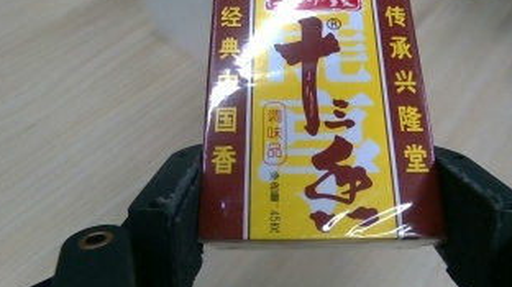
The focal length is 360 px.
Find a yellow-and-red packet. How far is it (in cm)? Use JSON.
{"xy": [320, 168], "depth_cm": 7.7}
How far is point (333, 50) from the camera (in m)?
0.089
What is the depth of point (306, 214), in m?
0.074
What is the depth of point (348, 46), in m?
0.090
